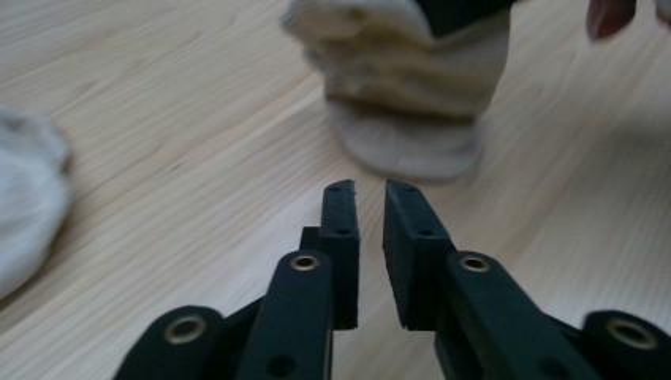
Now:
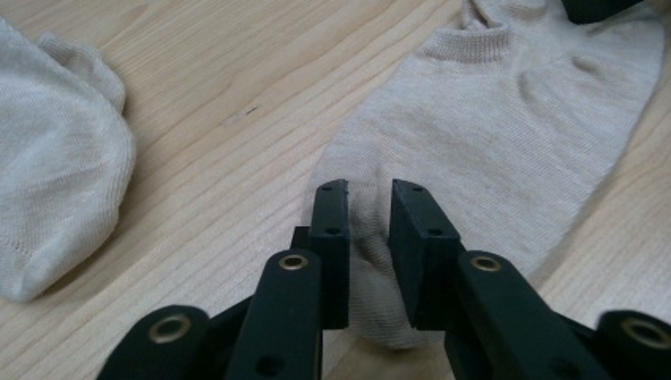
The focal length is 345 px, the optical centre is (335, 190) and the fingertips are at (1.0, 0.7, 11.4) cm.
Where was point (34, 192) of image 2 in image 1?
out of view
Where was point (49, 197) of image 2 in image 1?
out of view
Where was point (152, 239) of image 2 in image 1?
[75, 275]
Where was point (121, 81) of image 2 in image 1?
[64, 144]
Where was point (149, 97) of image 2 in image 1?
[89, 157]
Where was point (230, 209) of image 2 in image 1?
[146, 247]
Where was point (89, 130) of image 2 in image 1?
[27, 185]
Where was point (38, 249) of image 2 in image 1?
out of view
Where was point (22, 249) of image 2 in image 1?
out of view
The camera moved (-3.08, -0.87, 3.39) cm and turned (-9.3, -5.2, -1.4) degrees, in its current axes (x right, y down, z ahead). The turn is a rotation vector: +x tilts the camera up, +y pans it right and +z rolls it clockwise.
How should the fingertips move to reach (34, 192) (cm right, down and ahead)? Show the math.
Same point in image 1: out of view, so can't triangulate
Depth ≈ 11.8 cm
Right of the camera ≈ -10.5 cm
Down from the camera ≈ 0.1 cm
Offset = (right, down, depth) - fingertips = (-10.5, 0.1, 11.8) - (1.0, 0.7, 11.4) = (-11.5, -0.6, 0.4) cm
Between the fingers? no
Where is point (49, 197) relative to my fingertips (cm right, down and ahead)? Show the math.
Same point in image 1: out of view, so can't triangulate
Depth ≈ 11.9 cm
Right of the camera = (x - centre x) * depth / focal length = (49 - 335) * 11.9 / 345 = -9.9 cm
Down from the camera = (y - centre y) * depth / focal length = (197 - 190) * 11.9 / 345 = 0.2 cm
Offset = (right, down, depth) - fingertips = (-9.9, 0.2, 11.9) - (1.0, 0.7, 11.4) = (-10.9, -0.5, 0.5) cm
Between the fingers? no
